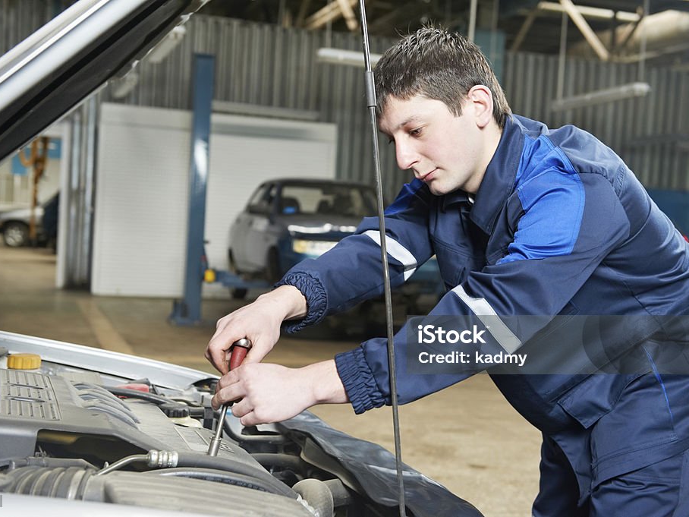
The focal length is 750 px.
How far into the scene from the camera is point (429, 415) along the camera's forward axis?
198 inches

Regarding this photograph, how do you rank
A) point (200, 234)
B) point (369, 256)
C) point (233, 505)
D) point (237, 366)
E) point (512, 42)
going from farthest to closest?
1. point (512, 42)
2. point (200, 234)
3. point (369, 256)
4. point (237, 366)
5. point (233, 505)

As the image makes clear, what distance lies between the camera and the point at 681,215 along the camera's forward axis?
970 cm

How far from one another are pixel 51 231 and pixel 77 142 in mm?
4762

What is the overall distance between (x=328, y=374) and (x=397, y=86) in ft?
1.66

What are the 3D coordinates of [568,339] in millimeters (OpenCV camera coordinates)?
(396, 143, 1338)

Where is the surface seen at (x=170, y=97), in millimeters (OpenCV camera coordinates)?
(-2482, -2293, 10699)

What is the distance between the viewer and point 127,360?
84.2 inches

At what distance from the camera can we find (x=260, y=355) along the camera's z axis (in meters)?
1.30

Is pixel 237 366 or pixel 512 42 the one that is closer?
pixel 237 366

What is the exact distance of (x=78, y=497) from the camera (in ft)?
3.25

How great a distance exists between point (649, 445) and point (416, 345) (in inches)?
19.5

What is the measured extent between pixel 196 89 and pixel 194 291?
2412 millimetres

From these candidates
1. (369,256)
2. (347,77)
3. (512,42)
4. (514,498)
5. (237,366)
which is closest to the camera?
(237,366)

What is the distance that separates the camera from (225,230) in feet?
35.4

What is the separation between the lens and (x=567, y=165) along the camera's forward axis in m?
1.26

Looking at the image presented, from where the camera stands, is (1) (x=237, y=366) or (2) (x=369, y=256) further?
(2) (x=369, y=256)

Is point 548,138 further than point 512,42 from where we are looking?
No

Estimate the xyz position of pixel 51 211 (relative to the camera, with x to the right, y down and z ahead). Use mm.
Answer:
(-5482, -882, 14028)

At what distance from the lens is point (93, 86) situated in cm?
162

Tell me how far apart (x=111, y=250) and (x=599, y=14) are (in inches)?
304

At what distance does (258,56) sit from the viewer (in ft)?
35.9

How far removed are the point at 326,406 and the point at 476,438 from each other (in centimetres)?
94
